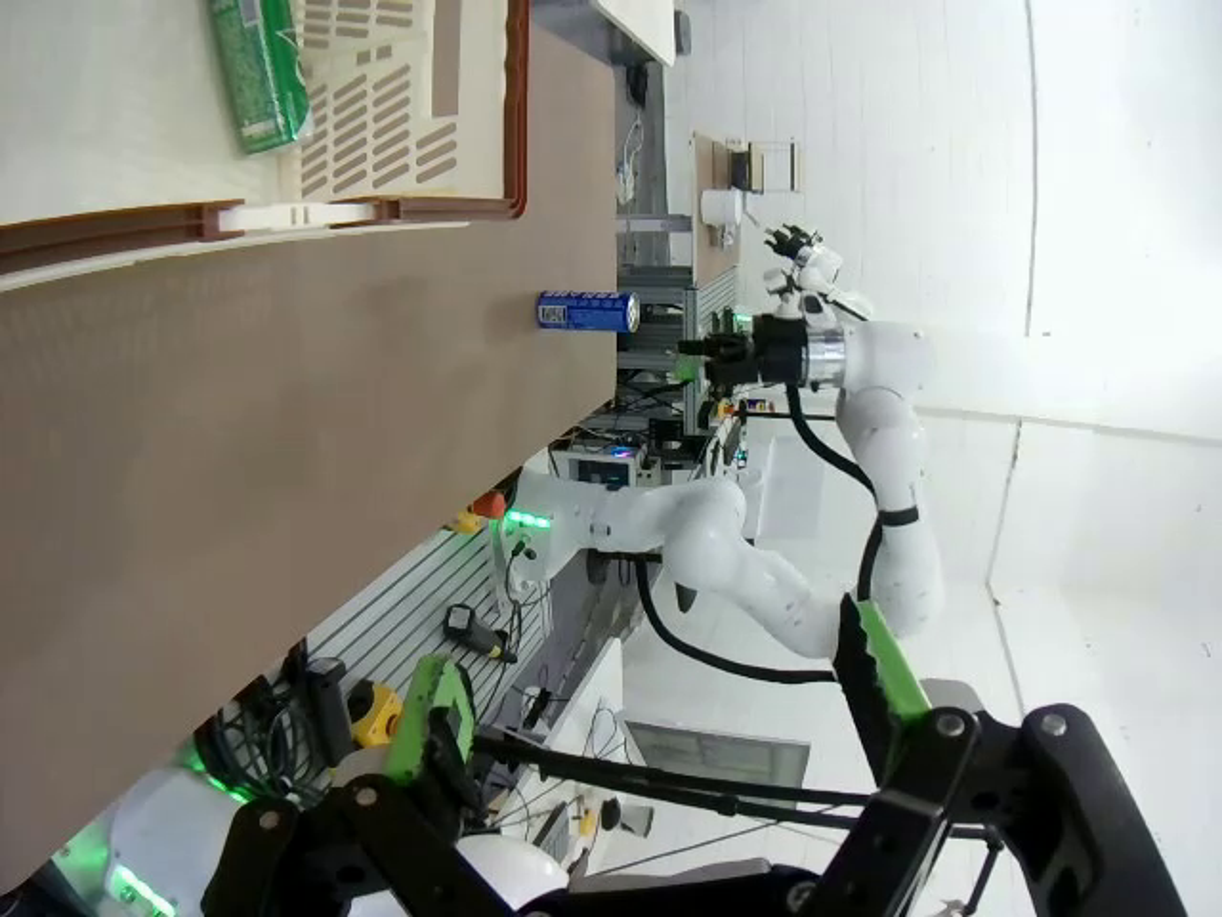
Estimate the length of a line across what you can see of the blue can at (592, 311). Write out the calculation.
Actual span ≈ 13.6 cm
Edges: (537, 310), (638, 313)
Span in pixels = √((638 − 537)² + (313 − 310)²) = 101 px
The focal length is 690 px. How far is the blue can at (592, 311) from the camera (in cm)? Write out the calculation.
Depth = focal length × actual span ÷ span in pixels = 690 × 13.6 ÷ 101 = 92.9 cm
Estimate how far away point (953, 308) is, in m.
4.023
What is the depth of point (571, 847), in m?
1.309
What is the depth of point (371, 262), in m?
0.567
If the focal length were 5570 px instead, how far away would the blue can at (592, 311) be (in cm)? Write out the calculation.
Depth = focal length × actual span ÷ span in pixels = 5570 × 13.6 ÷ 101 = 750.0 cm
